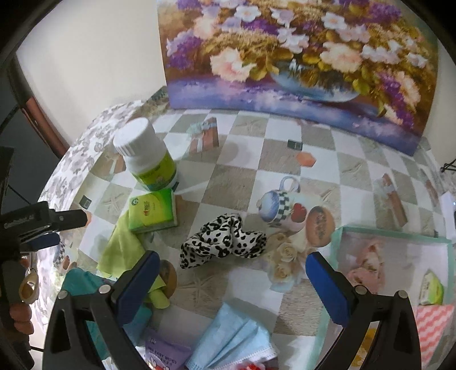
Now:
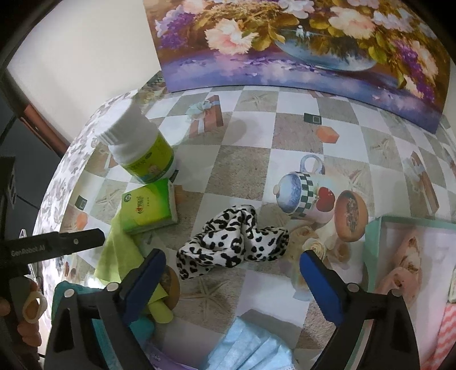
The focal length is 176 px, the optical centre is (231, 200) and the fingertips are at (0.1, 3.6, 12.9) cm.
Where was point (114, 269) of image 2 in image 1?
[117, 264]
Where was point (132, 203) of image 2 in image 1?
[139, 206]
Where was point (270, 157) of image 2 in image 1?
[256, 176]
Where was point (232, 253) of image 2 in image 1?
[223, 246]
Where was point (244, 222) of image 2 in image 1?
[232, 225]
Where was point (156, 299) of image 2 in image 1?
[156, 288]
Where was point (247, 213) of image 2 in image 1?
[235, 219]
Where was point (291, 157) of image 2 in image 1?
[273, 177]
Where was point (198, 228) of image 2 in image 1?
[195, 230]
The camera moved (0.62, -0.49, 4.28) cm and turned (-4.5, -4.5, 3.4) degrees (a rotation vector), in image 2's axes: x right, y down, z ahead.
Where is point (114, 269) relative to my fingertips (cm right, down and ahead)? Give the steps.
Match in image 1: (117, 264)
Lens distortion: too large to triangulate
Estimated depth: about 16.3 cm
Right of the camera: about -13.9 cm
Down from the camera: about 8.3 cm
From the fingertips = (right, down, depth) - fingertips = (-13.9, 8.3, 16.3) - (0.1, 3.6, 12.9) = (-14.0, 4.7, 3.4) cm
Between the fingers? no
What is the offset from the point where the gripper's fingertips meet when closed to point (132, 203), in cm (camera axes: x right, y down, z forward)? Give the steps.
Match in image 1: (139, 206)
Lens distortion: large, but it mostly cancels out here
Without the rotation = (139, 206) rotated by (4.5, 4.5, -3.4) degrees = (156, 197)
Disparity in x = 156 - 132 = 24 px
Pixels from centre = 156 - 231 = -75 px
Depth = (focal length * move right - pixels from centre * move ahead) / disparity = (176 * 0.62 - (-75) * 4.28) / 24 = (109.12 - (-321)) / 24 = 430.12 / 24 = 17.9 cm
Right of the camera: about -11.4 cm
Down from the camera: about 0.3 cm
From the fingertips = (right, down, depth) - fingertips = (-11.4, 0.3, 17.9) - (0.1, 3.6, 12.9) = (-11.5, -3.3, 5.0) cm
Between the fingers? no
